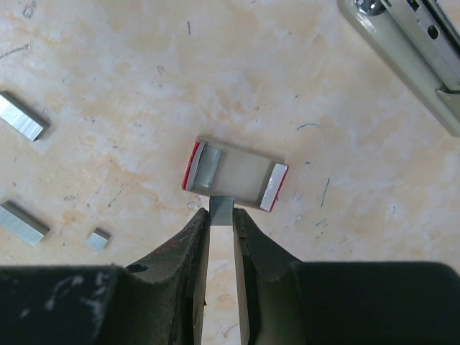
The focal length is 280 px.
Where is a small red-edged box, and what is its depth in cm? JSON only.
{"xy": [221, 169], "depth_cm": 20.4}
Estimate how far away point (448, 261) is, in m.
0.259
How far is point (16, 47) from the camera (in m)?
0.165
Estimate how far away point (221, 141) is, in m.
0.198
